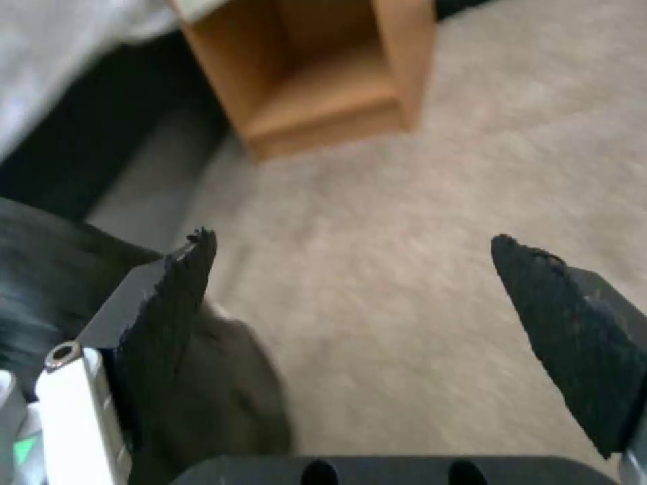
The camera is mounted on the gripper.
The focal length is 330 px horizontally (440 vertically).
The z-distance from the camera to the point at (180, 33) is 0.747 metres.
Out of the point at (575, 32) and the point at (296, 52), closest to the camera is the point at (575, 32).
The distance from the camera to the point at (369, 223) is 0.527 metres.
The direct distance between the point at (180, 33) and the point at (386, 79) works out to 0.484 metres.
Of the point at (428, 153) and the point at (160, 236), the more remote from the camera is the point at (160, 236).
